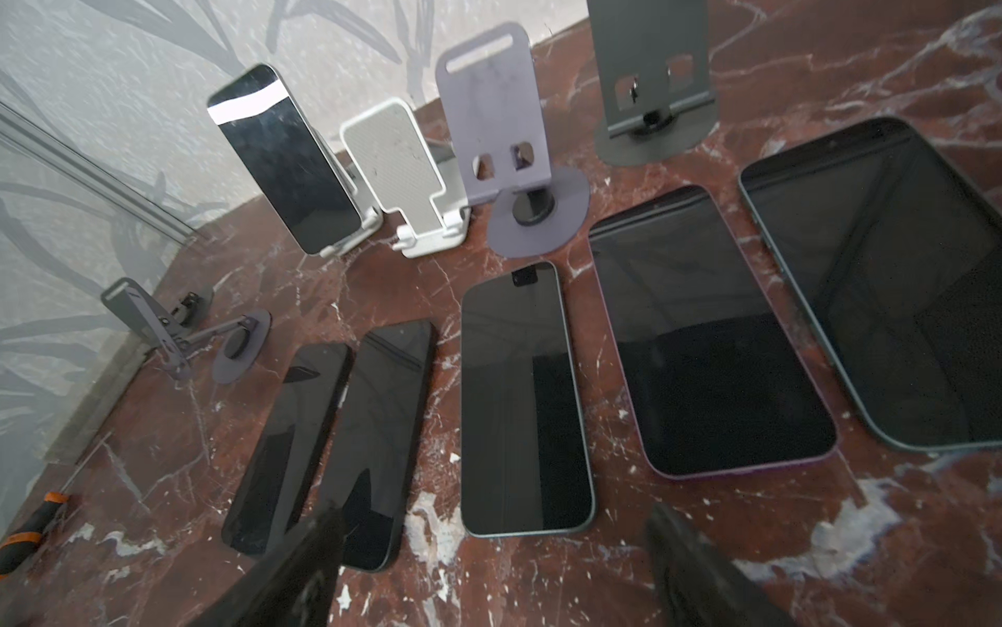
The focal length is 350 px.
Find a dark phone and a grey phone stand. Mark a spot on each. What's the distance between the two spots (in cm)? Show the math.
Dark phone: pixel (373, 449), depth ≈ 23.4 cm
Grey phone stand: pixel (648, 35), depth ≈ 20.0 cm
Offset across the image ≈ 28.6 cm
Depth offset = 23.4 - 20.0 = 3.4 cm
Total distance = √(offset across the image² + depth offset²) = √(28.6² + 3.4²) = 28.8 cm
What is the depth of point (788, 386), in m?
0.147
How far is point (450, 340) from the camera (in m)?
0.256
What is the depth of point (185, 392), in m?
0.399
